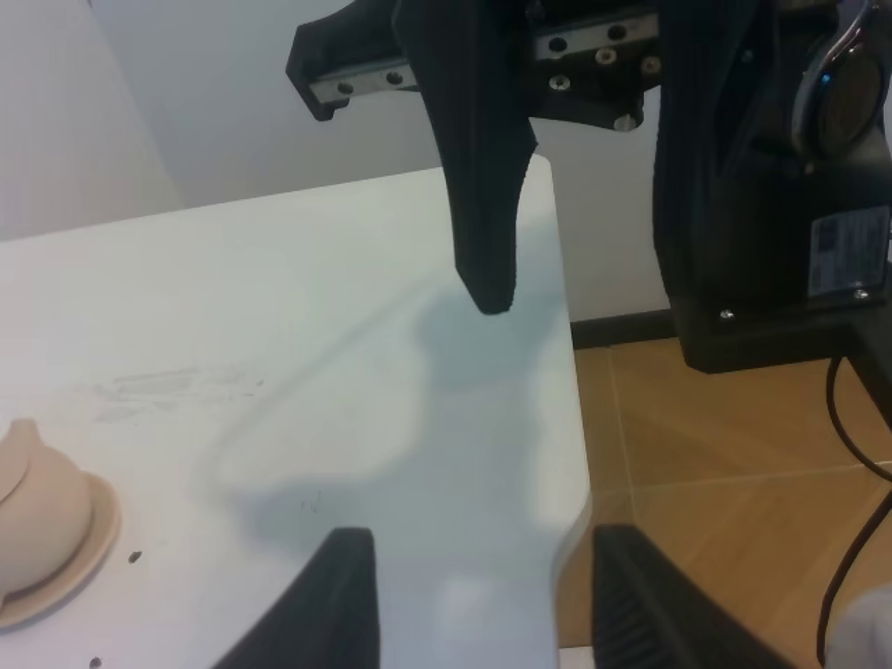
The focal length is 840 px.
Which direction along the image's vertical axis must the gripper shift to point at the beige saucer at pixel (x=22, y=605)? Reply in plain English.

Down from the camera's view.

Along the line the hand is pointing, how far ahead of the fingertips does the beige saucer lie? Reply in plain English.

That'd be 225 mm.

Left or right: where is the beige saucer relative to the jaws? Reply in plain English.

I'd say left.

